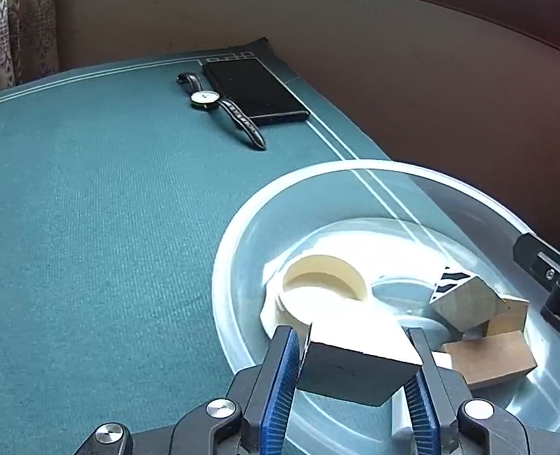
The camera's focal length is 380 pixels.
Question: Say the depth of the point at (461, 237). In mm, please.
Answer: Around 267 mm

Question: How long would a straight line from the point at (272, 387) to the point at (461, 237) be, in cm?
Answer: Around 23.1 cm

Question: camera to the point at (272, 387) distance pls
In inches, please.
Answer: Around 3.4 in

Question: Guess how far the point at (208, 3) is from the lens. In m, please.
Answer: Around 0.502 m

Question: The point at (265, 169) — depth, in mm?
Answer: Around 305 mm

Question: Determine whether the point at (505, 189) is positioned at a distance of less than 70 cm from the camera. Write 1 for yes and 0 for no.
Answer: 1

